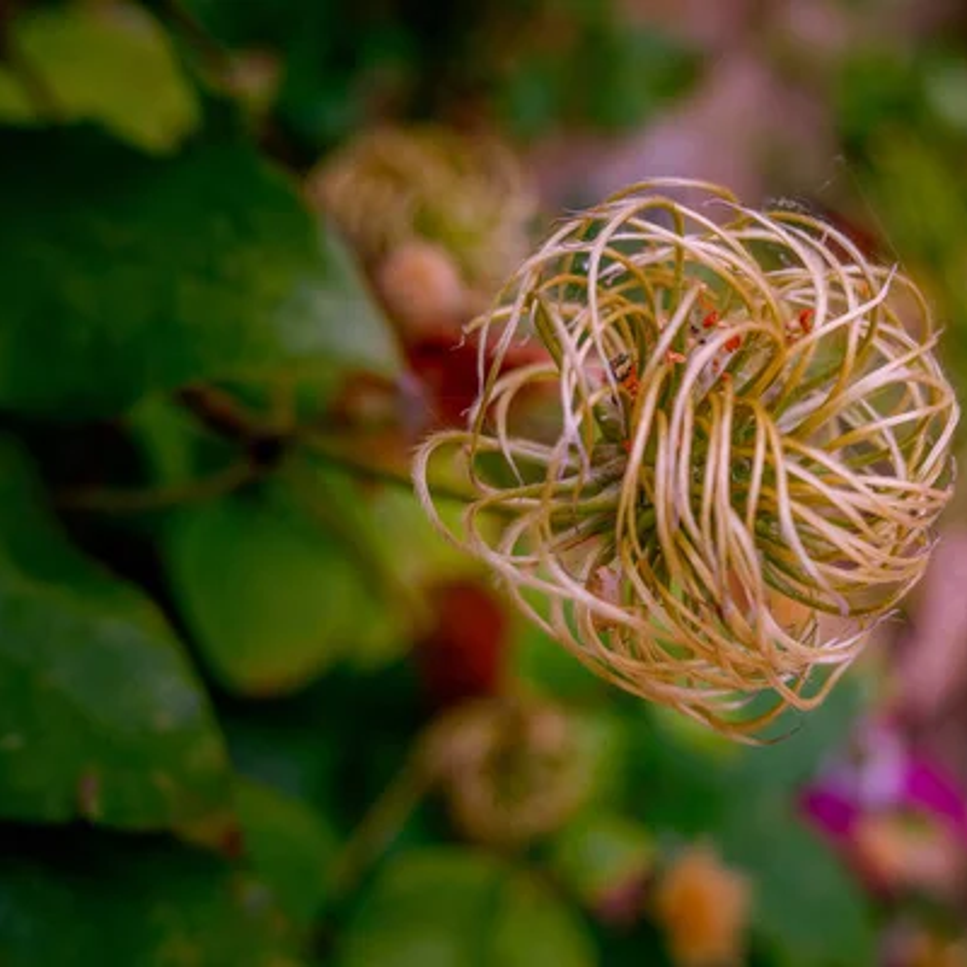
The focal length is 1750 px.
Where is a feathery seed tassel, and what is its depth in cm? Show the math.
Pixel: (704, 450)
Edge pixels: (670, 180), (748, 736)
Span in pixels = sqrt((748 - 670)^2 + (736 - 180)^2) = 561 px
Physical span ≈ 4.8 cm
Distance from the camera = focal length * physical span / span in pixels = 1750 * 4.8 / 561 = 15.0 cm
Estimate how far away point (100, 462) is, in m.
0.191
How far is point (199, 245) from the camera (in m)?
0.167
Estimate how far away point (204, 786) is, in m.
0.161
